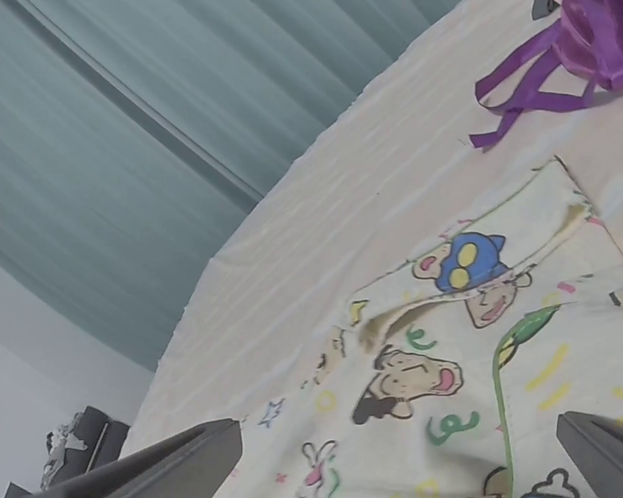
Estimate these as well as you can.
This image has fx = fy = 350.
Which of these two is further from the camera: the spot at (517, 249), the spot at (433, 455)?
The spot at (517, 249)
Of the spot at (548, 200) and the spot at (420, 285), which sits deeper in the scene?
The spot at (420, 285)
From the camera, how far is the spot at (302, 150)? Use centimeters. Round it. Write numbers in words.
One hundred forty-five centimetres
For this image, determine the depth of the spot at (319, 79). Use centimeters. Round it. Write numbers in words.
One hundred twenty-nine centimetres
